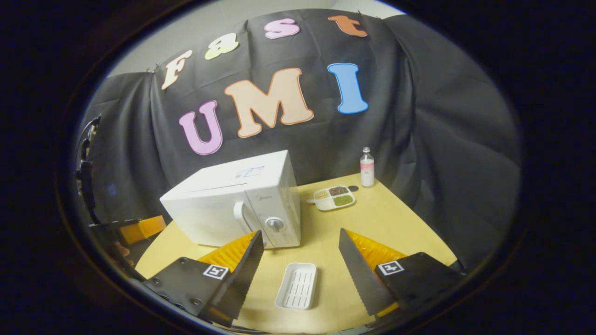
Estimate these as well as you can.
Under 30cm from the camera, pixel (389, 187)? Reply YES or NO. -> NO.
How far is pixel (393, 230) from pixel (298, 234)? Round it. -> 28cm.
Quick one: depth of pixel (393, 230)? Round it. -> 33cm.
In this photo, does pixel (298, 234) lie less than 19cm from the point the shot was taken from? Reply YES or NO. -> NO.
Pixel (245, 113) further away than pixel (230, 249)? Reply YES or NO. -> YES.
please estimate depth for pixel (365, 188)
Round it. -> 56cm.
distance pixel (365, 188) and pixel (245, 113)
Round it. -> 63cm.
